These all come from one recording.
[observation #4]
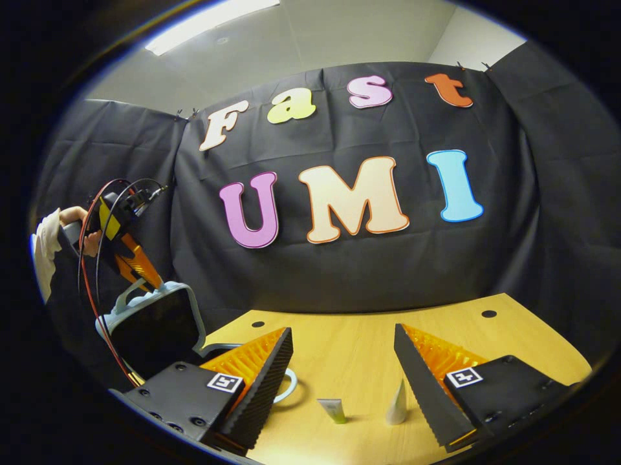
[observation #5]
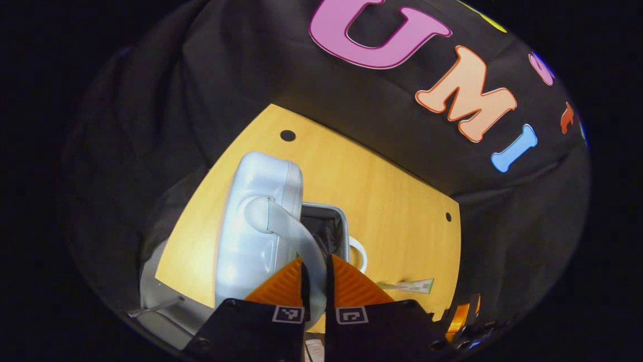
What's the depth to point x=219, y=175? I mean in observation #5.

0.43 m.

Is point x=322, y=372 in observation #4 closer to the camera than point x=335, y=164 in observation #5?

Yes.

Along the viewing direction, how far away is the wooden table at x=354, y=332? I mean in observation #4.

0.60 m.

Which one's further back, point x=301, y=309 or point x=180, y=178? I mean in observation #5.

Point x=180, y=178.

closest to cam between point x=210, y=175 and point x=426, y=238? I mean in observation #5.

Point x=210, y=175.

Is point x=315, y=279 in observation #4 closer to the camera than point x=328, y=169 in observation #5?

No.

